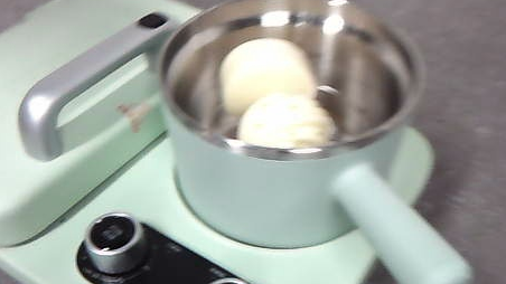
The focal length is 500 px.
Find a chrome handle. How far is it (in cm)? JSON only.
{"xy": [77, 87], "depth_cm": 31.3}
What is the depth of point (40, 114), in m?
0.30
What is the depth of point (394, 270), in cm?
25.0
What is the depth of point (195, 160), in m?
0.29
